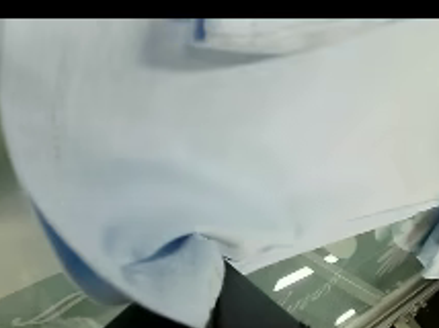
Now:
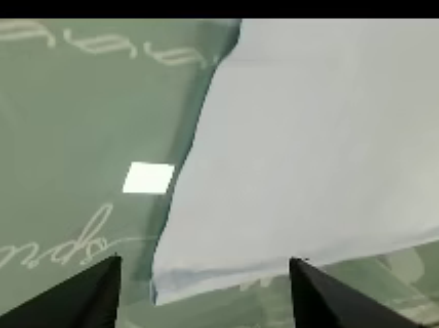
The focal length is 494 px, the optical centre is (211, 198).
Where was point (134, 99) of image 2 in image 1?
out of view
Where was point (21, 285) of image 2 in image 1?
out of view
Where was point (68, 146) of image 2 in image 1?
out of view
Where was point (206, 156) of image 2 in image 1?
out of view
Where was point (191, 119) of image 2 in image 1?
out of view
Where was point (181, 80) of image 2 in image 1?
out of view
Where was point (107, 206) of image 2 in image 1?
out of view
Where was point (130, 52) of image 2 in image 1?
out of view
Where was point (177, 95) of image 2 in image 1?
out of view
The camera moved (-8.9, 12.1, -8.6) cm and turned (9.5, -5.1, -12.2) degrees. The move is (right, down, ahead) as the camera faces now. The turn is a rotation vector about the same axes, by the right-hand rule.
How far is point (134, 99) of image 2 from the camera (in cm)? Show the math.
Match in image 1: out of view, so can't triangulate
Depth ≈ 23.7 cm
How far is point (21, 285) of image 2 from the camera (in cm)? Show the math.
Match in image 1: out of view, so can't triangulate
Depth ≈ 27.7 cm
